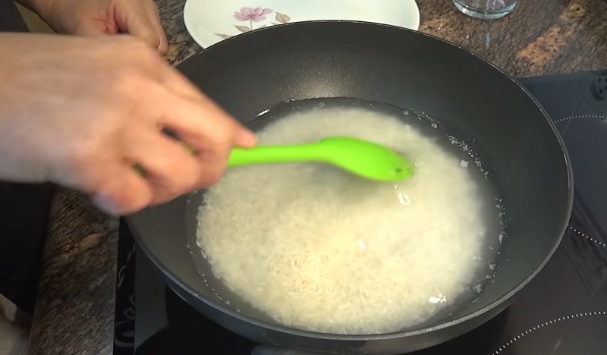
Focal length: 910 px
### Give the depth of the pan rim at (403,332) relative to the camera. (Unit: centimetres)
about 53.0cm

### Between the pan rim at (403,332) and the green spoon at (331,155), what's the distance, in centimetres?
about 16.8cm

### The green spoon at (331,155) — depth, in centimetres?
about 65.5cm

### the spot at pixel (391,230) further than 40cm from cam
(Y/N)
Y

### Camera-to-spot at pixel (290,71) range, in centimetres?
about 75.9cm

### What distance separates the spot at pixel (21,166) from the camera, in centimetres?
about 48.2cm

